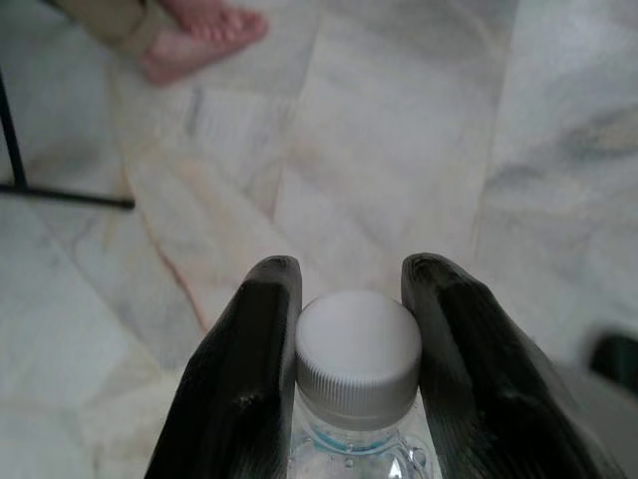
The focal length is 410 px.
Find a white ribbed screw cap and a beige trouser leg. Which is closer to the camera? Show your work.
White ribbed screw cap: at (357, 336), depth ≈ 8.2 cm
Beige trouser leg: at (127, 25), depth ≈ 62.4 cm
Depths: 8.2 < 62.4
Closer: white ribbed screw cap
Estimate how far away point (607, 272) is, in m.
0.584
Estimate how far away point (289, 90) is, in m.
0.723
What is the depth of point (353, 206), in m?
0.664
